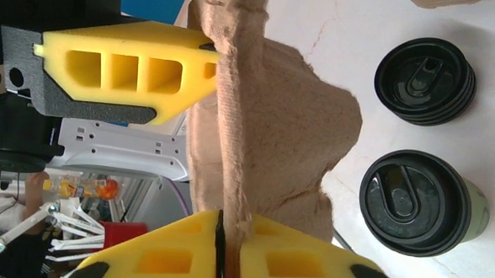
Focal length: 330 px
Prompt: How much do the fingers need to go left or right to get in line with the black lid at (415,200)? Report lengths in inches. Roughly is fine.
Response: Looks like 6 inches right.

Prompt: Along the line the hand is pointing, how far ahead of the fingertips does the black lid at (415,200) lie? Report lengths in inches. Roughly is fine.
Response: 5 inches.

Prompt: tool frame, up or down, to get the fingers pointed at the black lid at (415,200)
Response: Move down.

